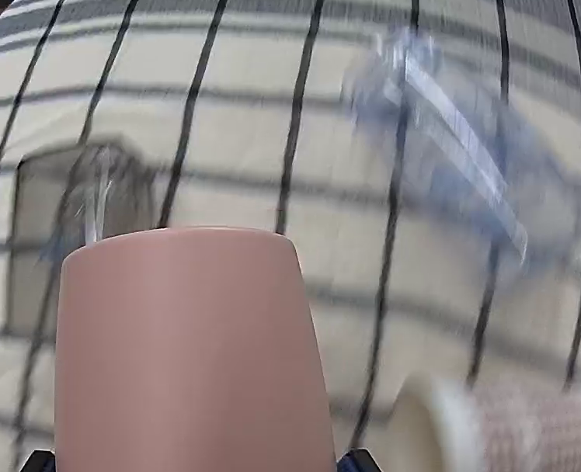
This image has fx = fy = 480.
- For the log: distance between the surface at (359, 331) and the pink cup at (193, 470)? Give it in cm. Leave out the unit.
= 16.0
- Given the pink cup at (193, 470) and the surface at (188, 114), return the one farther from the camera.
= surface at (188, 114)
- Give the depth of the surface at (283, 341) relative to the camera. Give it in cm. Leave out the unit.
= 9.3
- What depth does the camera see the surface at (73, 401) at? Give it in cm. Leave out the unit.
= 8.5
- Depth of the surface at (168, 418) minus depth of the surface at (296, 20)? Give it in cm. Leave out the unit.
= -20.3
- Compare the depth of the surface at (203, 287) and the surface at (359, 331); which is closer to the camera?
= surface at (203, 287)
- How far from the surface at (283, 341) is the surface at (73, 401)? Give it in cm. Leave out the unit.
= 4.5
